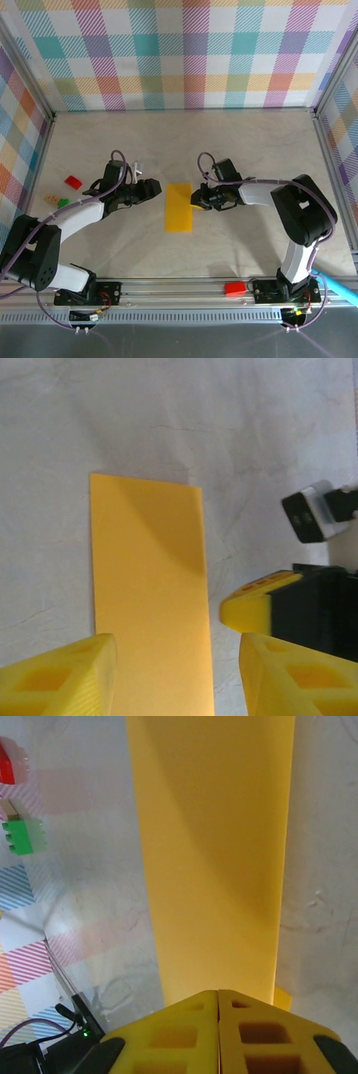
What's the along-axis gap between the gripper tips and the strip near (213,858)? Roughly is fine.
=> 4 centimetres
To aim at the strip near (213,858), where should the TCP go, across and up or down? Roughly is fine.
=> left: 0 centimetres, then up: 4 centimetres
